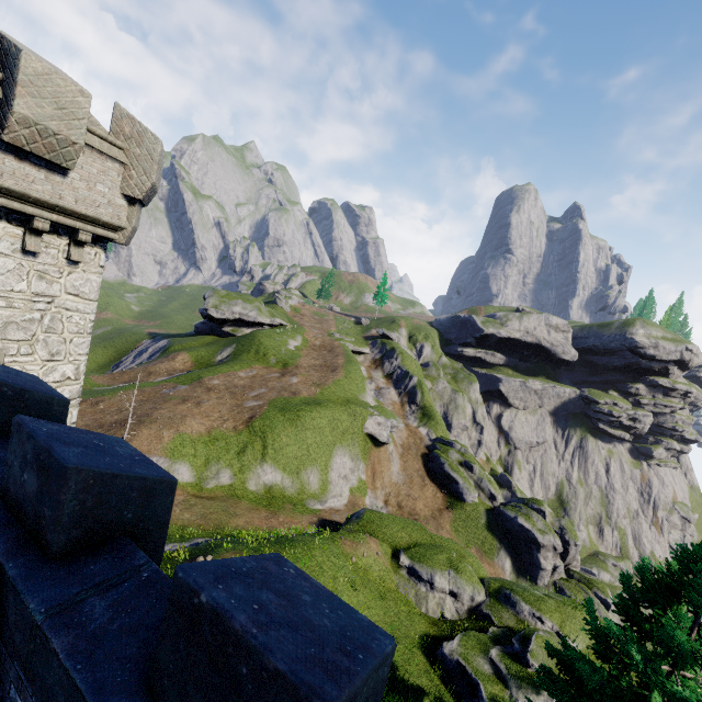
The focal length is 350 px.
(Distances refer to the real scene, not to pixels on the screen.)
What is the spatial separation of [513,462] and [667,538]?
28285mm

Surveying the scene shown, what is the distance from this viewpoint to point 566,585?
30.2 m

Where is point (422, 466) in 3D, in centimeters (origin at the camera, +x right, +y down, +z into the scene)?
(794, 1280, 3881)

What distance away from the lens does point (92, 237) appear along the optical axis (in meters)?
10.0

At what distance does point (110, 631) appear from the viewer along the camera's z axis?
112 inches

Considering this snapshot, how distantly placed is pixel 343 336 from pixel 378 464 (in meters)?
27.4

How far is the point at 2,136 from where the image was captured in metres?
7.25

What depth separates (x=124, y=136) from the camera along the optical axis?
9688 millimetres

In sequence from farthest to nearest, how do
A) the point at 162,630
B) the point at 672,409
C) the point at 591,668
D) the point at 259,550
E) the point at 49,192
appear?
the point at 672,409
the point at 259,550
the point at 591,668
the point at 49,192
the point at 162,630

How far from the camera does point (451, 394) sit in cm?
5897

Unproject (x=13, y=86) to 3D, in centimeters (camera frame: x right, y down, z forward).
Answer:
(-681, -535, 709)

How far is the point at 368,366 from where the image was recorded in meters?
57.5

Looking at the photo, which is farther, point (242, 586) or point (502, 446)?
point (502, 446)

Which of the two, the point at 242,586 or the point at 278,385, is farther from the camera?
the point at 278,385

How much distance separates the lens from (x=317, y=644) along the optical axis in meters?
2.26

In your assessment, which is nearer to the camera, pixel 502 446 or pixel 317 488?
pixel 317 488

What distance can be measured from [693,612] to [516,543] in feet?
83.3

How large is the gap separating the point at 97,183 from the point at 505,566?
126 feet

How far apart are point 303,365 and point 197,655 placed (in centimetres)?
4330

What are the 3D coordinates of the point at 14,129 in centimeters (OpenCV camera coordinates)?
(-700, -460, 730)

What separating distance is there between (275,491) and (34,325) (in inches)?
889

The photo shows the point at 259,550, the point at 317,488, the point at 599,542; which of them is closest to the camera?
the point at 259,550

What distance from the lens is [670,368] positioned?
212 ft
